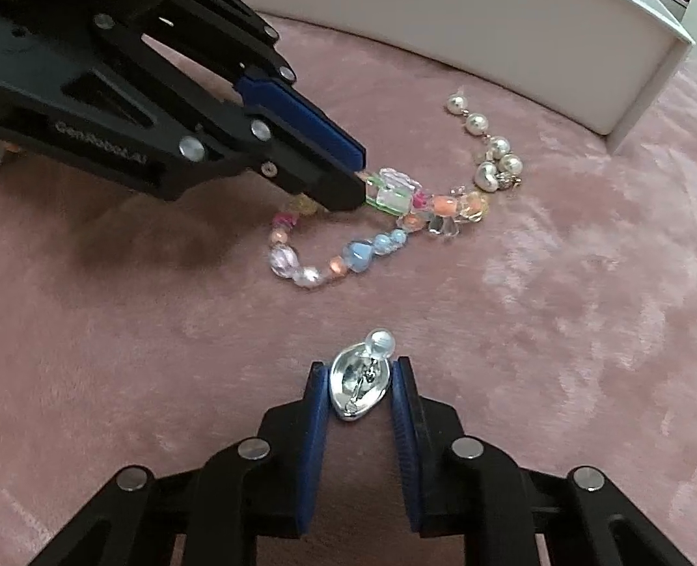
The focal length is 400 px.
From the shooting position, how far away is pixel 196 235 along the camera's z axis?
149 millimetres

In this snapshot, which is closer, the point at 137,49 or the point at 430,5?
the point at 137,49

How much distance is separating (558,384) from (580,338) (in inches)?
0.89

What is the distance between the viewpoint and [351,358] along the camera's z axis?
12.4 centimetres

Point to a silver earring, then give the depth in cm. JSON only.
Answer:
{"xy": [362, 383], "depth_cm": 11.9}

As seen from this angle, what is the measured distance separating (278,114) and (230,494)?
128mm

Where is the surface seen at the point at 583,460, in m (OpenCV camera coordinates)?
(0.079, 0.061, 0.109)

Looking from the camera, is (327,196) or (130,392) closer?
(130,392)

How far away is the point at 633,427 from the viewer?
0.370ft

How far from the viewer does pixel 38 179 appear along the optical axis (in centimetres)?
15.8

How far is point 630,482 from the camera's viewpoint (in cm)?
10.2

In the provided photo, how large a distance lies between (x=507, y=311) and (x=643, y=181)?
0.467 feet

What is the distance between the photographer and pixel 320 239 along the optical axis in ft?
0.496

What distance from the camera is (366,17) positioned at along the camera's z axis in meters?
0.214

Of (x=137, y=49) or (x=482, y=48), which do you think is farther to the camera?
(x=482, y=48)

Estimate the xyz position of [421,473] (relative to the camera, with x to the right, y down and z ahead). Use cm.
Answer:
(1.5, 3.9, 7.4)

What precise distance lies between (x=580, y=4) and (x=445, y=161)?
4.83 inches

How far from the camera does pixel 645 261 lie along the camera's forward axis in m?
0.154
